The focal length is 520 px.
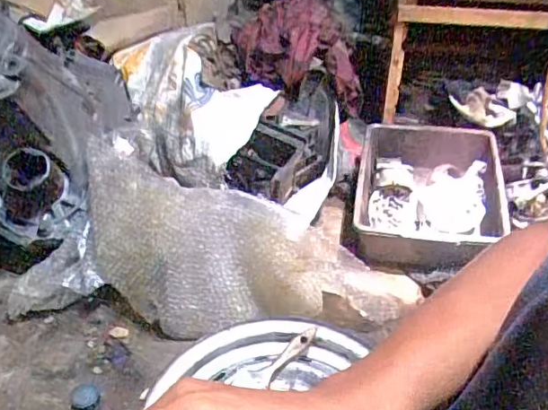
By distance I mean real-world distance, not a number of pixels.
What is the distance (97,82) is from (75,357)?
0.584 meters

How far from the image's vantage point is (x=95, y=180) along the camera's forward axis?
3.086 ft

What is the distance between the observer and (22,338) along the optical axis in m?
0.943

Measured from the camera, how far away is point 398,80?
4.347 feet

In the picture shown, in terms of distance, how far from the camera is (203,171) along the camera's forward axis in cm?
104.8

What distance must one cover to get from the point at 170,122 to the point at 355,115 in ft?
1.544

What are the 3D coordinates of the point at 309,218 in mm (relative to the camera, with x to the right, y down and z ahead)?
(84, 32, 1222)

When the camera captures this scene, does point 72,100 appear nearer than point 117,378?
No

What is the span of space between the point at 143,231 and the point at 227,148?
250 mm

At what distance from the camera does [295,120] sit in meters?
1.154

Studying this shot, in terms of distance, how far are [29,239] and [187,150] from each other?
353 mm

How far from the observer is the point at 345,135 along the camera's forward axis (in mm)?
1413

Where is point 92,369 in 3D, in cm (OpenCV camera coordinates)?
(-31.1, 28.3, 89.1)

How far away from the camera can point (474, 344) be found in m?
0.299

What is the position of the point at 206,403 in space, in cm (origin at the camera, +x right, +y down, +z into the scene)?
(-3.0, 8.7, 22.5)

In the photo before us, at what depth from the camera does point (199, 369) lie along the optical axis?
0.752m

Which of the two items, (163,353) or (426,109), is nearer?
(163,353)

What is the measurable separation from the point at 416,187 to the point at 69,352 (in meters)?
0.806

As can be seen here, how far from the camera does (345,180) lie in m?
1.306

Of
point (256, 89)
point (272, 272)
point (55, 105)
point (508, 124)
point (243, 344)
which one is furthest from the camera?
point (508, 124)

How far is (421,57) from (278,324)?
0.813 m

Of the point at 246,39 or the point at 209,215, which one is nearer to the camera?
the point at 209,215

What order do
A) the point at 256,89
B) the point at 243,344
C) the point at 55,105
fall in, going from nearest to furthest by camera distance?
the point at 243,344 → the point at 55,105 → the point at 256,89
